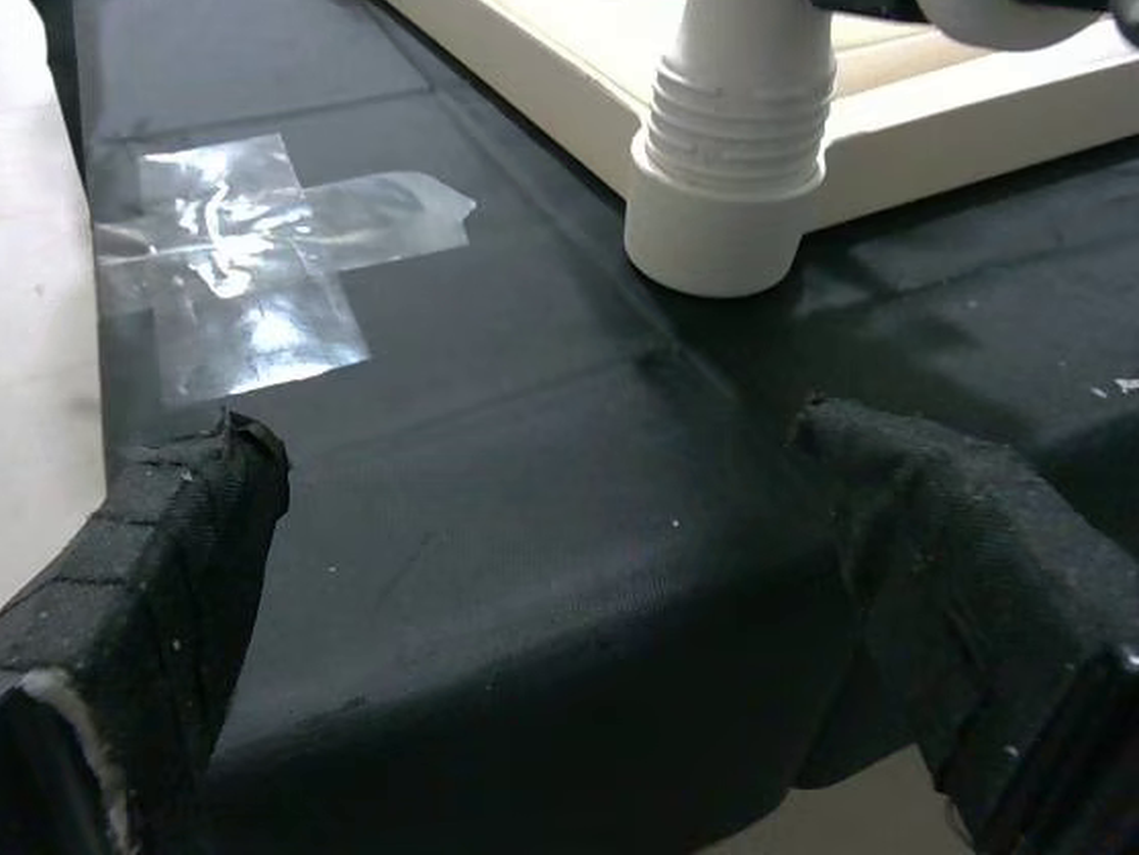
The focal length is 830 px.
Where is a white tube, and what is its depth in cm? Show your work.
Position in the image: (727, 141)
Edges: (655, 95), (822, 142)
Apparent size = sqrt((822 - 655)^2 + (142 - 95)^2) = 173 px
True size ≈ 4.5 cm
Depth = focal length * true size / apparent size = 830 * 4.5 / 173 = 21.6 cm
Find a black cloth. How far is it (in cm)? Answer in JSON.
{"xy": [560, 629], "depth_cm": 16.3}
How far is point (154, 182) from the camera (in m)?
0.295
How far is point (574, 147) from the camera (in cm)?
30.5
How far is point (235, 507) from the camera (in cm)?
8.4
